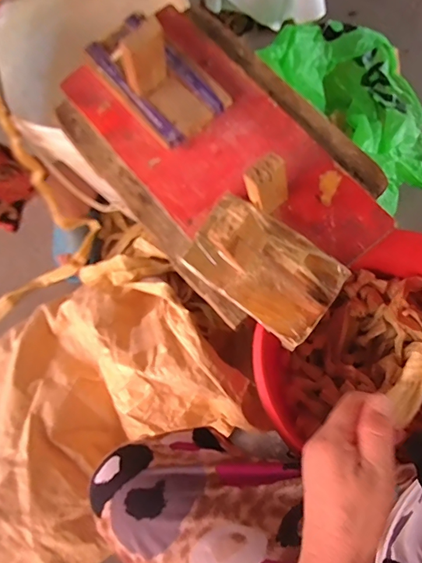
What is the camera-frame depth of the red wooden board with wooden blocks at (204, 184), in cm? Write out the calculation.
Edges: (156, 15), (358, 259)
Real size across the view ≈ 31.7 cm
Apparent size = √((358 - 156)² + (259 - 15)²) = 317 px
Focal length ≈ 430 px
Depth = focal length · real size / apparent size = 430 · 31.7 / 317 = 43.0 cm
